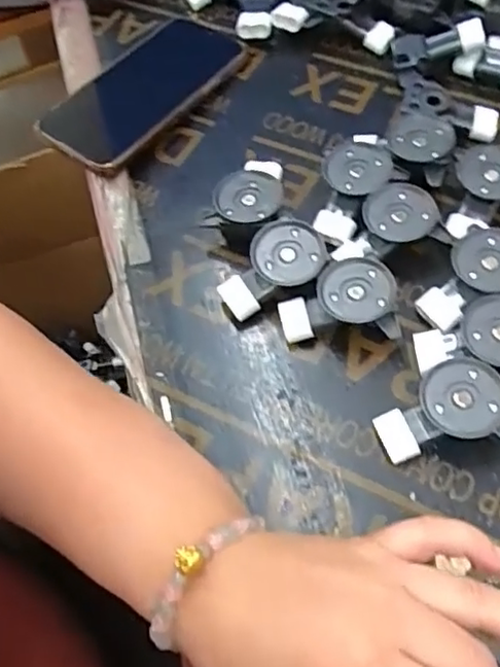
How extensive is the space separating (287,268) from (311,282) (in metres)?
0.018

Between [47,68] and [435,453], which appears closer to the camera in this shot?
[435,453]

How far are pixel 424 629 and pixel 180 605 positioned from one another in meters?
0.098

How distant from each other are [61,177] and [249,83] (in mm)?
340

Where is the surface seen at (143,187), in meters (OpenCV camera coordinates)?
(-0.073, -0.100, 0.448)

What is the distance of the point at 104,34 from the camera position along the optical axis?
544 millimetres

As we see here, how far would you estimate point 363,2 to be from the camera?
48.6cm

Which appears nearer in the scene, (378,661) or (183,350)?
(378,661)

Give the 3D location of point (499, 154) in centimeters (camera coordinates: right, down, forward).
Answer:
(15.6, -11.2, 39.6)

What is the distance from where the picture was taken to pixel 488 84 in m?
0.461

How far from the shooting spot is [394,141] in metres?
0.419

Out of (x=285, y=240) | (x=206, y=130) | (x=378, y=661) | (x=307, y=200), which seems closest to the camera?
(x=378, y=661)

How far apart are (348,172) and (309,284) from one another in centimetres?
9.0

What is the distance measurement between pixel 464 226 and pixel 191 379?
0.624ft

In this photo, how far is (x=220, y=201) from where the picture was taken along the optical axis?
40.6 centimetres

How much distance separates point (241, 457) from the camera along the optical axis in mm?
350

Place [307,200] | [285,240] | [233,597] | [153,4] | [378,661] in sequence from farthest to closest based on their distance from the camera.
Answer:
[153,4], [307,200], [285,240], [233,597], [378,661]

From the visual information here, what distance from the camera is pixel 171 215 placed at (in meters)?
0.442

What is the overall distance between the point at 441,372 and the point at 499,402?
3.2 cm

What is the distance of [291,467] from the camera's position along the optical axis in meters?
0.346

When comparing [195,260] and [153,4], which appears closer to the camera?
[195,260]

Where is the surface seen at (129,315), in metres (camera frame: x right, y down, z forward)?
(-0.076, -0.011, 0.412)

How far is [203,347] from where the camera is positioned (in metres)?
0.389
